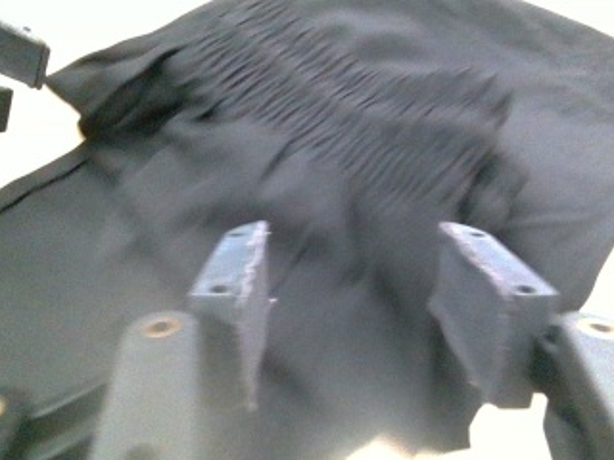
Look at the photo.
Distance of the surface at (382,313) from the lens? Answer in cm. about 16.8 cm
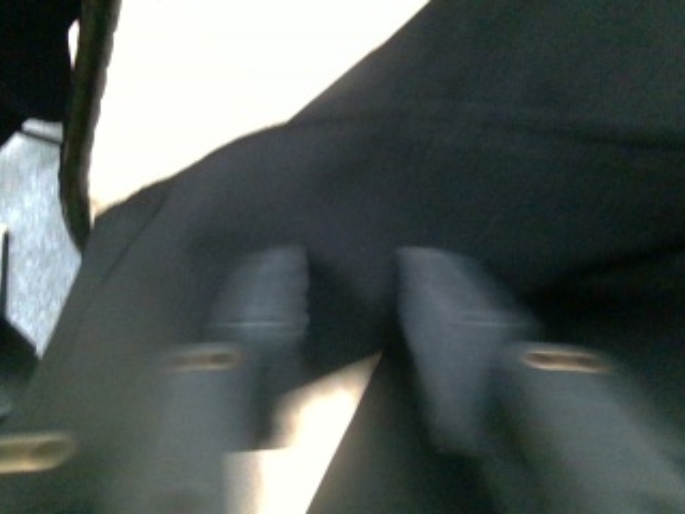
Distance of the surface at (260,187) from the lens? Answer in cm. about 16.1 cm
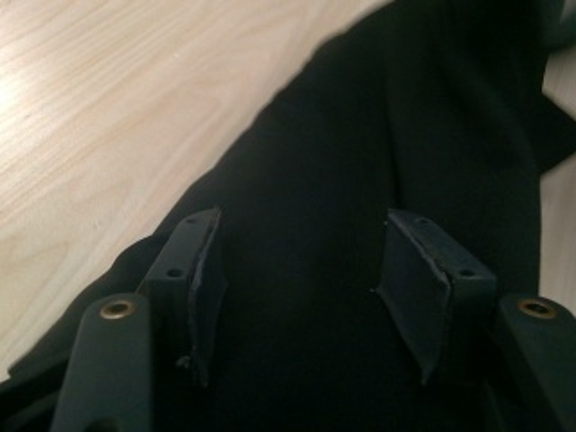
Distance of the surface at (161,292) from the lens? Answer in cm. about 7.2 cm
